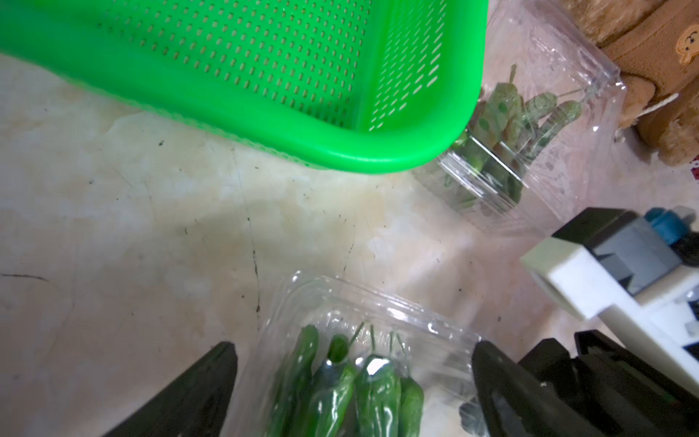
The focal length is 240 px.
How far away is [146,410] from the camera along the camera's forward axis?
0.064 meters

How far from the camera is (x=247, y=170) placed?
168 millimetres

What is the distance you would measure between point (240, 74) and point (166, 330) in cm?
16.2

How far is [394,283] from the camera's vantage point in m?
0.186

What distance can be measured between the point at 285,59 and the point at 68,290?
7.46 inches

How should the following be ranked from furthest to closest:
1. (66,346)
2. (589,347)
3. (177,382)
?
(589,347) → (66,346) → (177,382)

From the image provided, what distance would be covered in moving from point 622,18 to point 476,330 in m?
0.363

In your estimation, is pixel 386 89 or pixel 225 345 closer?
pixel 225 345

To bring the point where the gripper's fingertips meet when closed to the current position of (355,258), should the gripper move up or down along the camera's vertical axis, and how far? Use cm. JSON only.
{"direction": "up", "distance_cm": 2.1}

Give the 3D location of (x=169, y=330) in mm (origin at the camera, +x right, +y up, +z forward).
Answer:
(-103, -61, 138)

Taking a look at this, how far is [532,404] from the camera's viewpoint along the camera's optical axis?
0.063 meters

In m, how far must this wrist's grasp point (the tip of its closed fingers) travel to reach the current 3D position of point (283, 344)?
0.078

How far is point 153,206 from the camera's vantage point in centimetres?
14.7

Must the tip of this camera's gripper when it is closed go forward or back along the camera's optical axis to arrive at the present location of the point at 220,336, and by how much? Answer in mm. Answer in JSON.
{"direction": "forward", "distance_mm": 50}

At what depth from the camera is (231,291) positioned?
15.2 cm

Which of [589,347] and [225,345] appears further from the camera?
[589,347]

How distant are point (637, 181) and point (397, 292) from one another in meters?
0.379

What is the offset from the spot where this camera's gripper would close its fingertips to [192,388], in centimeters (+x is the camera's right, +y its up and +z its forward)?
(-4.8, 0.2, -2.2)

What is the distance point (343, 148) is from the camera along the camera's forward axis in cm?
8.8

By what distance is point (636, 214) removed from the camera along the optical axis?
4.16 inches

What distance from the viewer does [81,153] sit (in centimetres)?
14.1

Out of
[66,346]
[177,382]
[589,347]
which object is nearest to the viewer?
[177,382]

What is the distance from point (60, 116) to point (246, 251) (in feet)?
0.417

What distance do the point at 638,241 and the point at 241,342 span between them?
204 millimetres

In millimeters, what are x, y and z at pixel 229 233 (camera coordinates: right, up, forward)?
(-78, -11, 157)

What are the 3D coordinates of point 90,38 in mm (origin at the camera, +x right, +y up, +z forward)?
(-74, 47, 70)

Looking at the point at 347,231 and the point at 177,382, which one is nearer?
the point at 177,382
